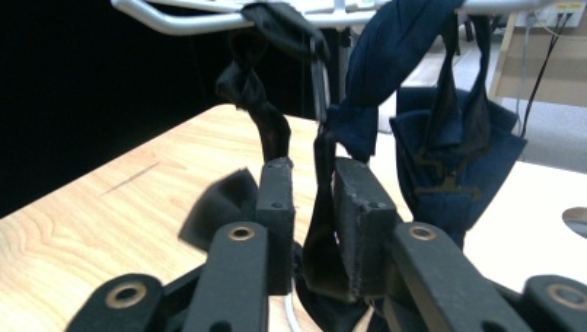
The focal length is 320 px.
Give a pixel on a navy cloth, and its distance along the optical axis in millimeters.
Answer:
(452, 153), 112 millimeters

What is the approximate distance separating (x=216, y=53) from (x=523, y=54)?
1.178m

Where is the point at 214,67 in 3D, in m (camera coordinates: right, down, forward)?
(-0.343, -0.429, 1.377)

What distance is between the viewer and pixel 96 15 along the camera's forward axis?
94.6cm

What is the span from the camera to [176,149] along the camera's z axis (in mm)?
469

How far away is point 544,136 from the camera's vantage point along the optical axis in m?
1.568

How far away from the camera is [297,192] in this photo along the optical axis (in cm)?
35.0

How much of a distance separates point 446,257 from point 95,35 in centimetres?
117.4

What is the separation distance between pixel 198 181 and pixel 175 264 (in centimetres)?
12.9

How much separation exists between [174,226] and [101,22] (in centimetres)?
93.8

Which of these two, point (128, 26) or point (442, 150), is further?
point (128, 26)

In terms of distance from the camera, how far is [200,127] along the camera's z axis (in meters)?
0.525

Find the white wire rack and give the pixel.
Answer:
(198, 16)

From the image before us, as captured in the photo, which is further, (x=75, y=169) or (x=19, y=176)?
(x=75, y=169)

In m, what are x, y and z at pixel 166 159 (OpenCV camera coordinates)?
(-0.180, -0.009, 0.446)

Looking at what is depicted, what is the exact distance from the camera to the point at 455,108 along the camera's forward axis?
107 mm

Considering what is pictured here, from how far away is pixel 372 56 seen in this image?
0.098 meters

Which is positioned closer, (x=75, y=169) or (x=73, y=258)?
(x=73, y=258)

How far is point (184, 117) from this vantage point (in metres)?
1.309
